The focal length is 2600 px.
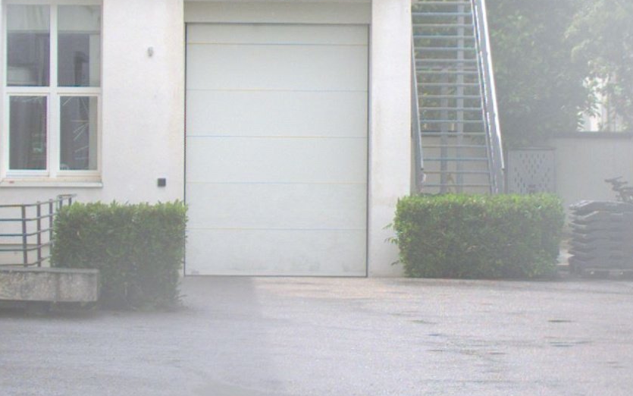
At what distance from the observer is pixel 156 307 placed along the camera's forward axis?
2264 centimetres

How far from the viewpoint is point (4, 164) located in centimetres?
3369

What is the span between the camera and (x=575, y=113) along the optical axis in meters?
44.6

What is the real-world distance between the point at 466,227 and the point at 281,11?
4.40 metres

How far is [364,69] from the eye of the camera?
34518 millimetres

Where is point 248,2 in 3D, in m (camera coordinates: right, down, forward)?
(-0.91, -2.56, 34.36)

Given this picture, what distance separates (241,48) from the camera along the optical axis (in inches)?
1357

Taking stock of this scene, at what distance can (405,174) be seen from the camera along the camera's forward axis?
33837 mm

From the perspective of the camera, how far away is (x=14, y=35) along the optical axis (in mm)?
33675

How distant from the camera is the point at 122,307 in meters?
22.5

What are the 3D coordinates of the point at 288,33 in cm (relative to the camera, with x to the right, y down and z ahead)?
(-37, -217, 3448)

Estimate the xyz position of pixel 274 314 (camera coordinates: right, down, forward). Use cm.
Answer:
(-35, 98, 2202)

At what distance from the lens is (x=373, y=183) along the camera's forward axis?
34533 mm
